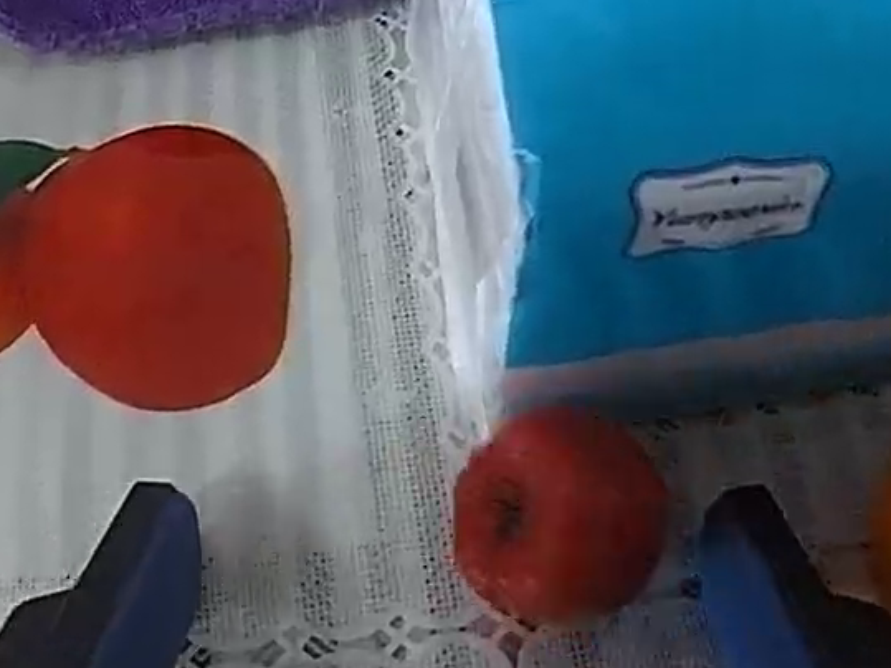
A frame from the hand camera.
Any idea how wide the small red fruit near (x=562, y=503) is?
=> About 2.4 centimeters
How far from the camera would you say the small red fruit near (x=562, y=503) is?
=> About 10.9 centimeters
